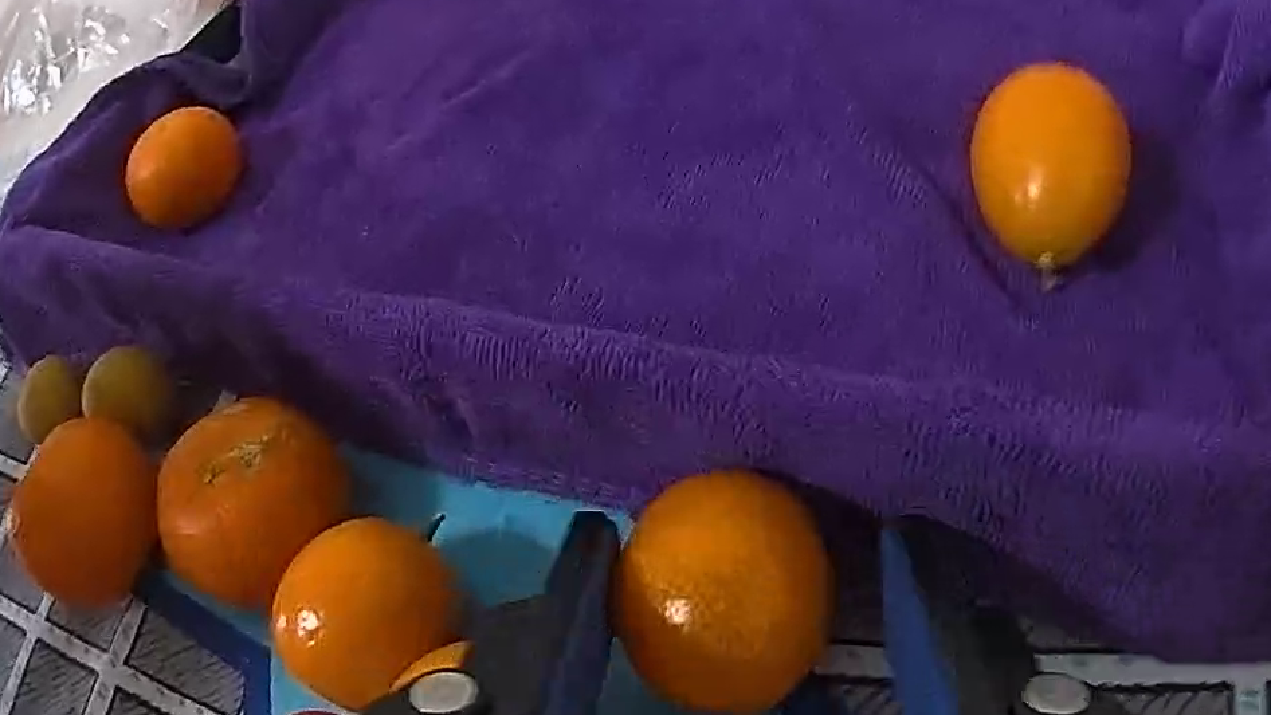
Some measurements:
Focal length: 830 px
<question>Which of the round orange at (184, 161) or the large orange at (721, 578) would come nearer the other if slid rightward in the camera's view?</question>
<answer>the round orange</answer>
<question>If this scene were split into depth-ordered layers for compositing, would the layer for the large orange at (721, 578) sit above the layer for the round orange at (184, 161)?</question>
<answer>yes</answer>
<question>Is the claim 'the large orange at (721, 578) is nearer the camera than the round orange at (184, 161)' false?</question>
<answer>no</answer>
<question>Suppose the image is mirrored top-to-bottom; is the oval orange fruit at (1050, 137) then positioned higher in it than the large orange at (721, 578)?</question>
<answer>no</answer>
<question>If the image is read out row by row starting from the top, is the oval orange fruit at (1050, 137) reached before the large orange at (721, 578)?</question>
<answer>yes</answer>
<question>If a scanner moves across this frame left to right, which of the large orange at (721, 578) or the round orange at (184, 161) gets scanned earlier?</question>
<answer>the round orange</answer>
